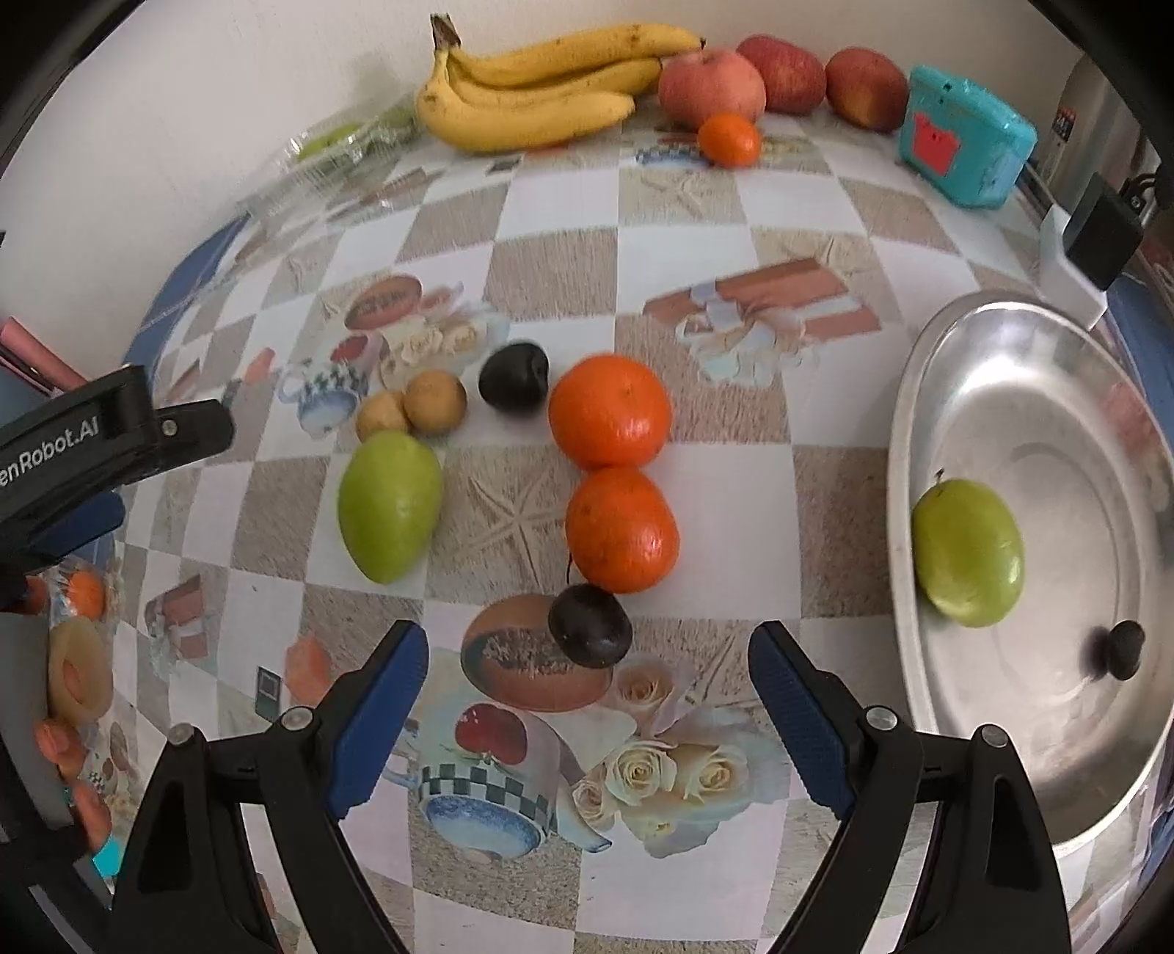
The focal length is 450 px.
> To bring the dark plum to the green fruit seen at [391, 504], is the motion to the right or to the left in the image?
left
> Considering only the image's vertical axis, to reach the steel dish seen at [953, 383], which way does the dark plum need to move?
up
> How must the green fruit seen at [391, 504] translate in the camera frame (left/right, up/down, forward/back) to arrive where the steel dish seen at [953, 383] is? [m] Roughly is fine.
0.21 metres to the right; 0.05 metres up; 0.01 metres back
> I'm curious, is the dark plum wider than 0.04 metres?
nope
